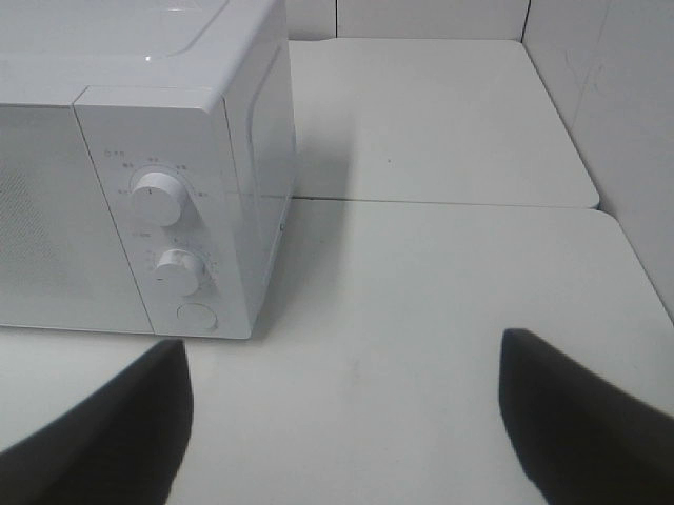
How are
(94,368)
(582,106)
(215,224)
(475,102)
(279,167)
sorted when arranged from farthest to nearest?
(475,102)
(582,106)
(279,167)
(215,224)
(94,368)

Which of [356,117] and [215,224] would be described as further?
[356,117]

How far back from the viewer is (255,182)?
46.7 centimetres

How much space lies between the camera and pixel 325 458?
414mm

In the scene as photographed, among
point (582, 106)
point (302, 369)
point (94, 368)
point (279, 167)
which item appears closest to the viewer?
point (94, 368)

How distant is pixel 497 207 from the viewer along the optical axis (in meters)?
0.67

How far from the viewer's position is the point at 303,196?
679 mm

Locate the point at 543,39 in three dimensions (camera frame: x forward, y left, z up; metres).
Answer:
(0.948, -0.368, 0.346)

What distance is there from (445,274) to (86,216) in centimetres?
36.1

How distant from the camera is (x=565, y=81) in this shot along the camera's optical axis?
830 mm

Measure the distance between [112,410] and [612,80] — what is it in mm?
731

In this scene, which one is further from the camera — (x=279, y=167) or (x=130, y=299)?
(x=279, y=167)

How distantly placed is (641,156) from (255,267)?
1.445ft

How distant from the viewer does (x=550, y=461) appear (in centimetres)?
10.0

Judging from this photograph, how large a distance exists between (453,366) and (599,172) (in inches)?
14.49

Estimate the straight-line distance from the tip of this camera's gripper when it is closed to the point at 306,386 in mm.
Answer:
361

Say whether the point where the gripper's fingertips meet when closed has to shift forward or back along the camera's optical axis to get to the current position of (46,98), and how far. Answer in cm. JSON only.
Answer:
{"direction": "forward", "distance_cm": 22.5}

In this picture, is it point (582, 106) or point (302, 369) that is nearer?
point (302, 369)

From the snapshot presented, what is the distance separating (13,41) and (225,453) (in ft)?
1.18

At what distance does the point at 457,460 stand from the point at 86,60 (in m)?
0.41

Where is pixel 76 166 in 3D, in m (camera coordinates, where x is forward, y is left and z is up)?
(0.377, 0.186, 0.047)

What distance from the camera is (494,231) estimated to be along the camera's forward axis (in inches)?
25.06

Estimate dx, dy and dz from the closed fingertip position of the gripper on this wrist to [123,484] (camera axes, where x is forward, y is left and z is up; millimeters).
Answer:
(-20, 41, -16)

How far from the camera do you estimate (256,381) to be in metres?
0.47

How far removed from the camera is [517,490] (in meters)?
0.40

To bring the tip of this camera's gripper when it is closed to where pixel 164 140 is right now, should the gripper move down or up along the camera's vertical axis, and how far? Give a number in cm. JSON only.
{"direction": "up", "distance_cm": 9.4}

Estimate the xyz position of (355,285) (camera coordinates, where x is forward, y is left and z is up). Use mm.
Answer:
(561, -19, -56)
